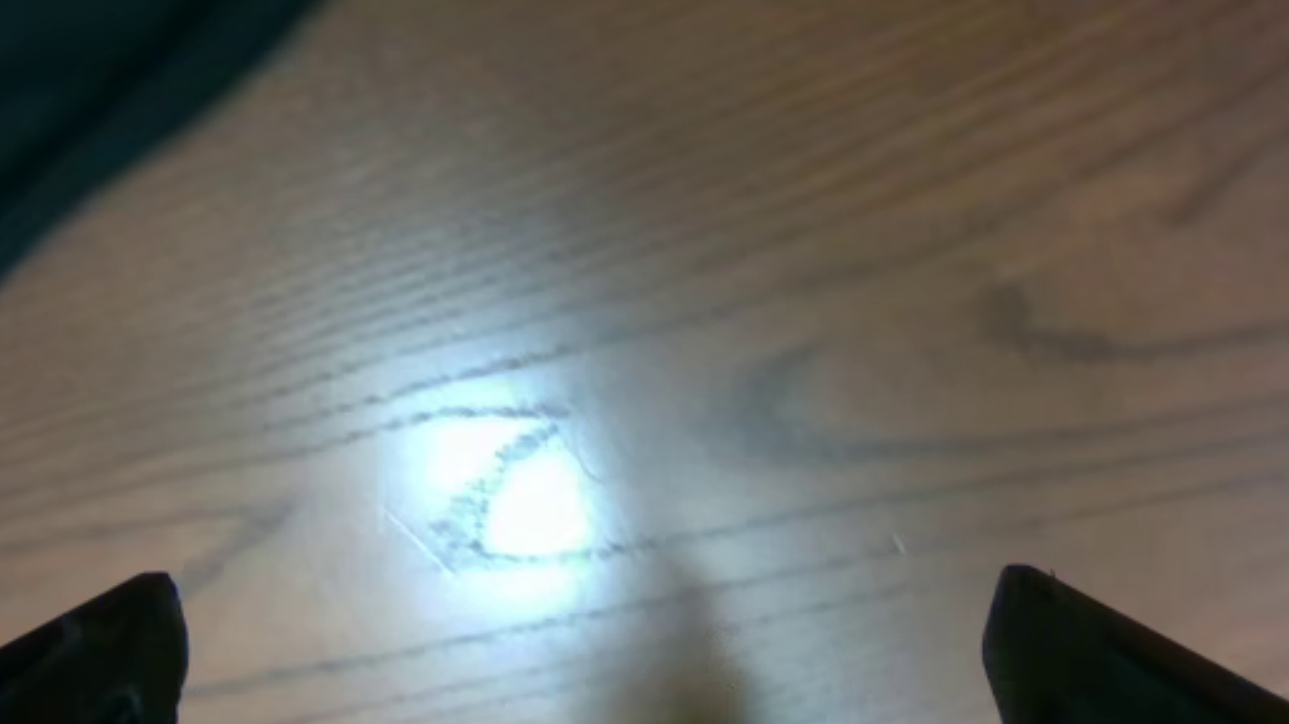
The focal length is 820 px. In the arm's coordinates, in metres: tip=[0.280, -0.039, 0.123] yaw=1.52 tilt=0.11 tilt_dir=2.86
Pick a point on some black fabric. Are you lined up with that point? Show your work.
Black fabric: pixel (23, 23)
Where the gripper would land: (567, 310)
Error right in the picture ≈ -0.132 m
Error up in the picture ≈ 0.072 m
Picture right, in the arm's axes = (cos(yaw), sin(yaw)) = (cos(1.52), sin(1.52)) = (0.051, 0.999)
Picture up, in the arm's axes = (-sin(yaw), cos(yaw)) = (-0.999, 0.051)
Move = error right × picture right + error up × picture up = -0.132 × (0.051, 0.999) + 0.072 × (-0.999, 0.051) = (-0.079, -0.128) m
New position = tip + move = (0.280, -0.039) + (-0.079, -0.128) = (0.201, -0.167) m
Length of the move = √((-0.079)² + (-0.128)²) = 0.150 m
Lined up (within 0.02 m)? 0.150 ≥ 0.02, so no
